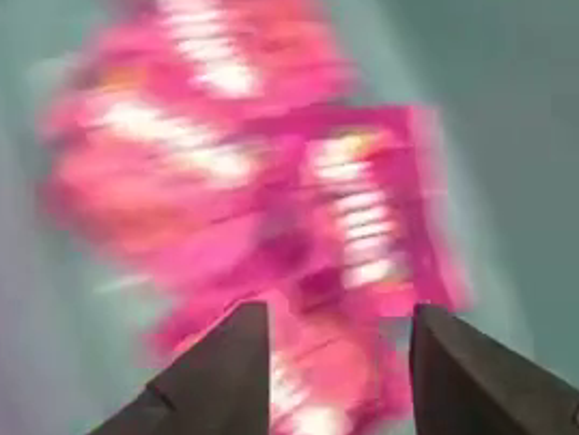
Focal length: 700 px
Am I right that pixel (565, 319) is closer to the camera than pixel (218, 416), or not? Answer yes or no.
No.
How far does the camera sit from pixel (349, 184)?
Approximately 25.9 centimeters.
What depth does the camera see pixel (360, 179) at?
It's 26.0 centimeters away.
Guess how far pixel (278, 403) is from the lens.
It's about 23.2 centimeters away.
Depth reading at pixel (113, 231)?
The camera is 23.7 centimeters from pixel (113, 231).
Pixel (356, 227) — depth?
About 25.5 centimeters.
